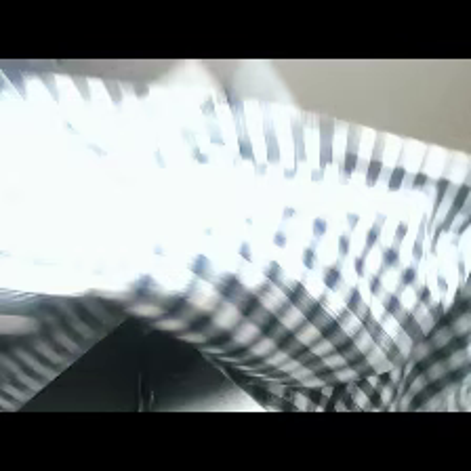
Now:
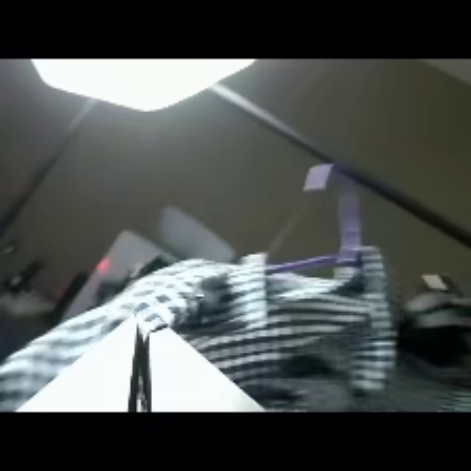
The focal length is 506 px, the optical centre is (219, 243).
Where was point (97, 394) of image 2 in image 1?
on the gripper
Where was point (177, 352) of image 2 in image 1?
on the gripper
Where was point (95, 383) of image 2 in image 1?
on the gripper
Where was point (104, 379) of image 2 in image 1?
on the gripper
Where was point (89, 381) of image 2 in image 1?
on the gripper
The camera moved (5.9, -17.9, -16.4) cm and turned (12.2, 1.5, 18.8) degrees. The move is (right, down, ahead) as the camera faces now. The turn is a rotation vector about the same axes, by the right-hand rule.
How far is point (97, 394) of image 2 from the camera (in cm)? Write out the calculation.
Match in image 1: it moves with the camera, so can't triangulate
Estimated depth ≈ 10.4 cm
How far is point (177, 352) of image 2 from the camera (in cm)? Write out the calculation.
Match in image 1: it moves with the camera, so can't triangulate
Estimated depth ≈ 12.9 cm
